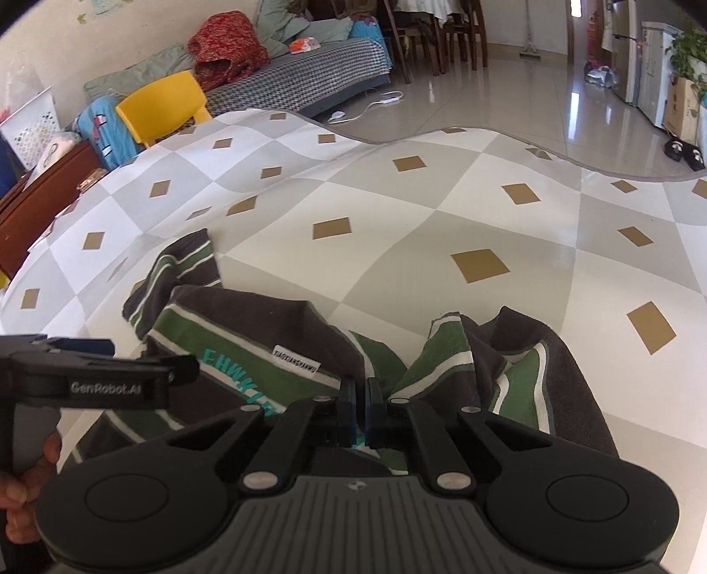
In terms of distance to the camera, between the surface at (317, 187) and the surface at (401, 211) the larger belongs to the surface at (317, 187).
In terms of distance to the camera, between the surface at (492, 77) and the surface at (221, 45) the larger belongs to the surface at (492, 77).
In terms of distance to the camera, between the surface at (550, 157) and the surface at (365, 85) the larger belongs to the surface at (365, 85).
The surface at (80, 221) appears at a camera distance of 20.3 inches.
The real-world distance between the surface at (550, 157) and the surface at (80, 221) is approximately 37.9 inches.
